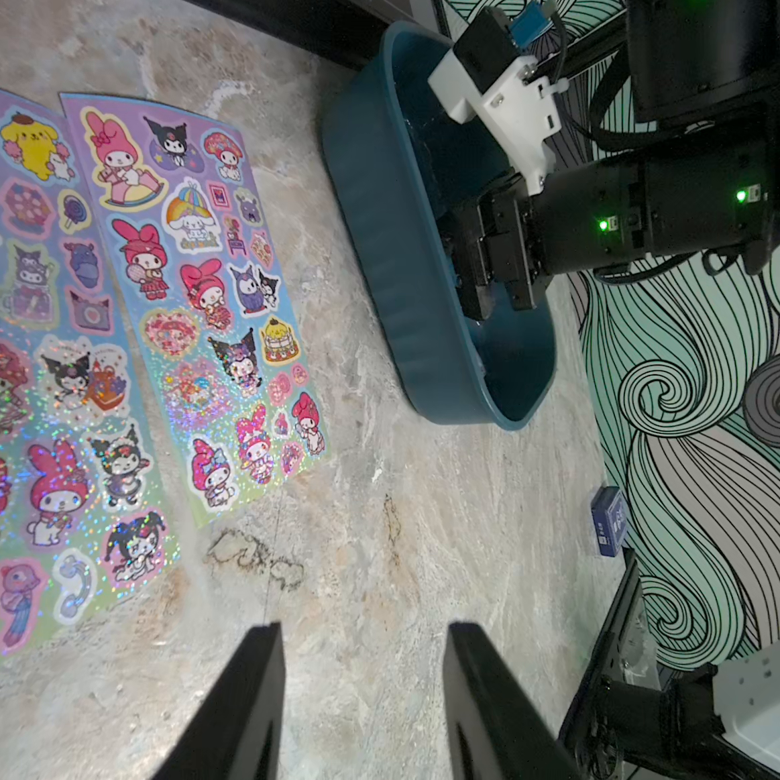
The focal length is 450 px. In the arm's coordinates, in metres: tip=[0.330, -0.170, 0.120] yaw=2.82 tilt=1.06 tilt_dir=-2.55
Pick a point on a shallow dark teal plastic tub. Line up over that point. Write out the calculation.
Shallow dark teal plastic tub: pixel (406, 161)
Where the gripper would land: (140, 593)
Error right in the picture ~ 0.092 m
Error up in the picture ~ 0.206 m
Picture right, in the arm's axes = (cos(yaw), sin(yaw)) = (cos(2.82), sin(2.82)) = (-0.949, 0.316)
Picture up, in the arm's axes = (-sin(yaw), cos(yaw)) = (-0.316, -0.949)
Move = error right * picture right + error up * picture up = 0.092 * (-0.949, 0.316) + 0.206 * (-0.316, -0.949) = (-0.152, -0.166) m
Goal = tip + move = (0.330, -0.170) + (-0.152, -0.166) = (0.178, -0.336) m
Length of the move = sqrt((-0.152)**2 + (-0.166)**2) = 0.225 m
Already lined up (within 0.02 m)? 0.225 >= 0.02, so no
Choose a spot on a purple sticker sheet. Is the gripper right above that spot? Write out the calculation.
Purple sticker sheet: pixel (188, 245)
Where the gripper would land: (140, 593)
Error right in the picture ~ 0.000 m
Error up in the picture ~ 0.137 m
Picture right, in the arm's axes = (cos(yaw), sin(yaw)) = (cos(2.82), sin(2.82)) = (-0.949, 0.316)
Picture up, in the arm's axes = (-sin(yaw), cos(yaw)) = (-0.316, -0.949)
Move = error right * picture right + error up * picture up = 0.000 * (-0.949, 0.316) + 0.137 * (-0.316, -0.949) = (-0.043, -0.130) m
Goal = tip + move = (0.330, -0.170) + (-0.043, -0.130) = (0.287, -0.300) m
Length of the move = sqrt((-0.043)**2 + (-0.130)**2) = 0.137 m
Lined up (within 0.02 m)? 0.137 >= 0.02, so no
